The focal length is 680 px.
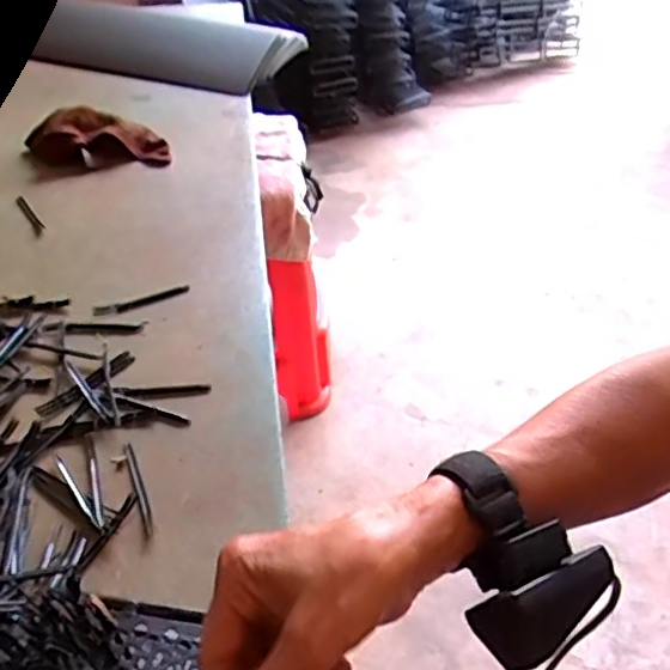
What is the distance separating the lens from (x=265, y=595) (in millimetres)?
289

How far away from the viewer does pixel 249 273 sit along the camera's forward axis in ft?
2.317

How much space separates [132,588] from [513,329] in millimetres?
1112

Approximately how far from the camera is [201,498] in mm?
517

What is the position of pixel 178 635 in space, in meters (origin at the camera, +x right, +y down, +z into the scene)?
(-0.084, 0.162, 0.364)

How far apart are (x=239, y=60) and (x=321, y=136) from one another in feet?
2.767

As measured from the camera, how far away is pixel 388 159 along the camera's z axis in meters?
1.801

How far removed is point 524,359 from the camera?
1386 mm

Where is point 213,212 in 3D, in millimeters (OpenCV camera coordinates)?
(-142, -143, 788)

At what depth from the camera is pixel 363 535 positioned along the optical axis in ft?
0.940

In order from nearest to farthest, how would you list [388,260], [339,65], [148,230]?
[148,230], [388,260], [339,65]

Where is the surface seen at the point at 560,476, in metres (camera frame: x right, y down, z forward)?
(0.109, 0.068, 0.325)

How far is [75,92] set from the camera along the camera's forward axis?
0.980 metres

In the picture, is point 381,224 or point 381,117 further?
point 381,117

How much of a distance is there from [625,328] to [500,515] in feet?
4.241

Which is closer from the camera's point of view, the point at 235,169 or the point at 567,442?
the point at 567,442

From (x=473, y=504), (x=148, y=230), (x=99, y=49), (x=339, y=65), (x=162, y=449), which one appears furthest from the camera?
(x=339, y=65)

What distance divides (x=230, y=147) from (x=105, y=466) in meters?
0.494

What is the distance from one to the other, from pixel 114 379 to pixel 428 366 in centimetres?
86.7

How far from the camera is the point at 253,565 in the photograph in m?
0.290

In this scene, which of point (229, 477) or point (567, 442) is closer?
point (567, 442)

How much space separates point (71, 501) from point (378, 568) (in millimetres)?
319

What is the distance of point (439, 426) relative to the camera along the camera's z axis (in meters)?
1.293
